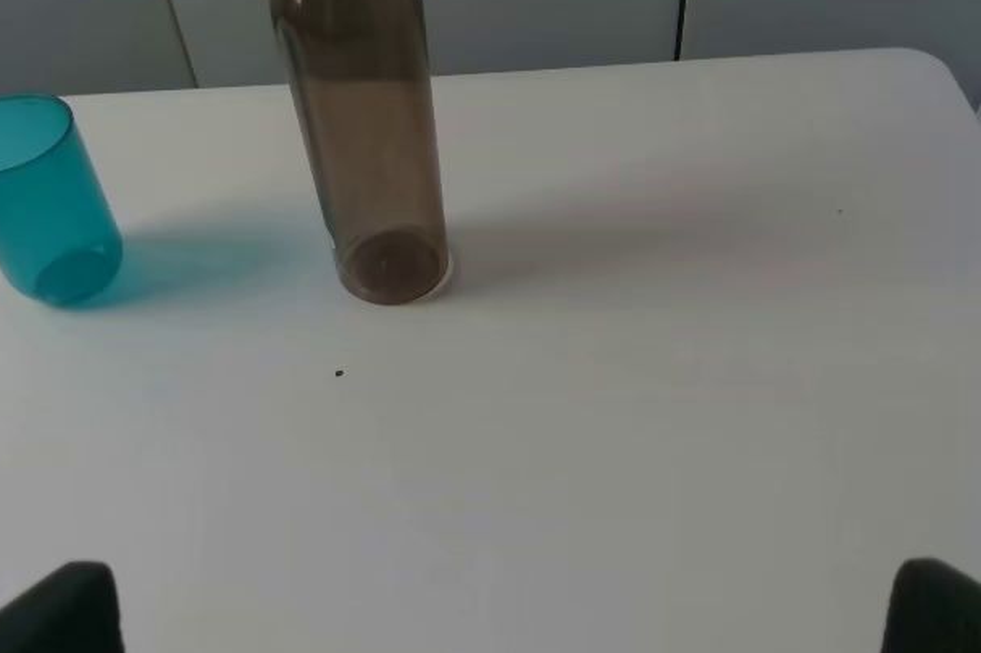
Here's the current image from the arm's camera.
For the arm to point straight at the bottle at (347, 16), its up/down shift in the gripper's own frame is 0.040 m up.
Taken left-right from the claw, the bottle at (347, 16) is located 0.042 m to the left.
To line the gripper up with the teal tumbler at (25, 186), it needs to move 0.208 m to the left.
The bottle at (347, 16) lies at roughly 0.407 m from the camera.
